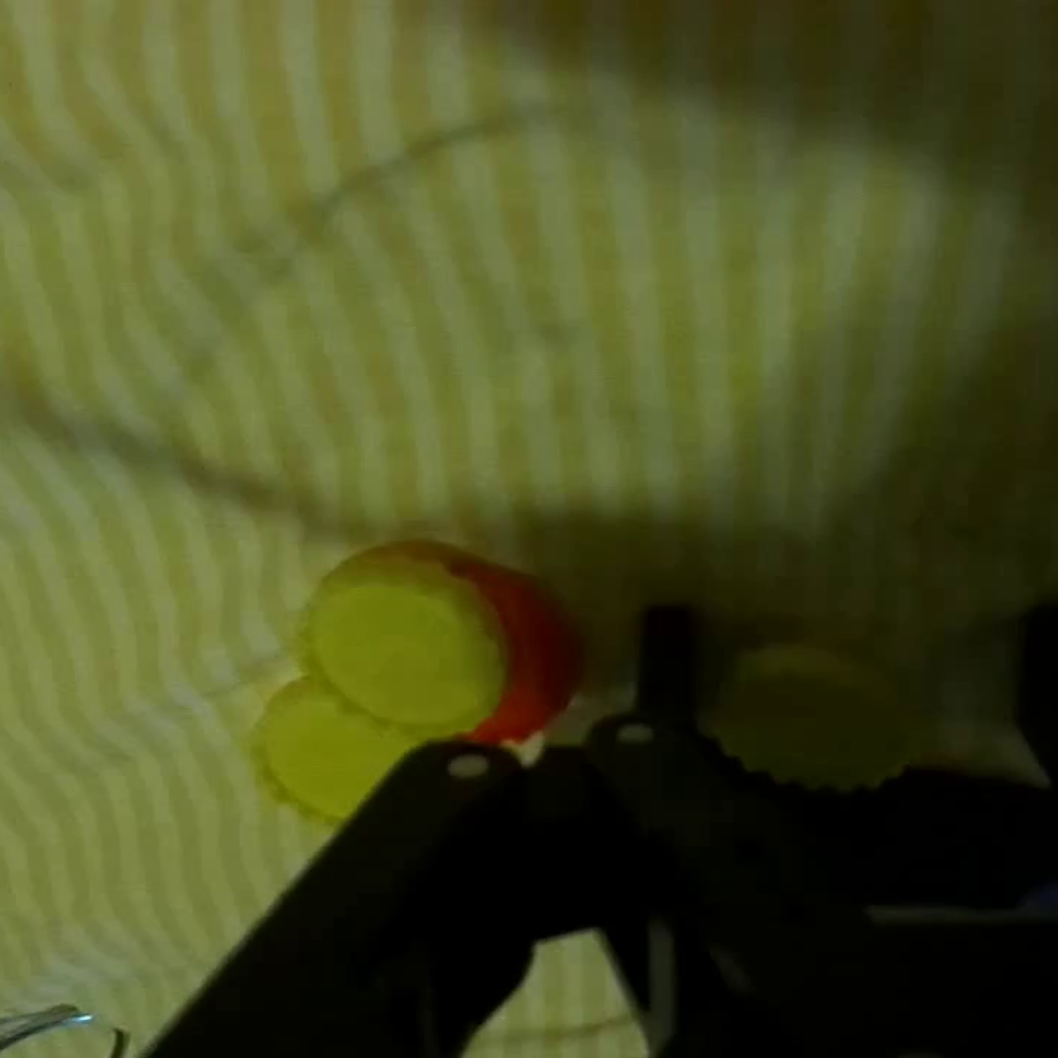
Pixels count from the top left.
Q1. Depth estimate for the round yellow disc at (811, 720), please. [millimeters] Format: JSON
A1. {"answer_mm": 162}

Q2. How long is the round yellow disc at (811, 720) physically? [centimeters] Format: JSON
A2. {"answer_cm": 3.4}

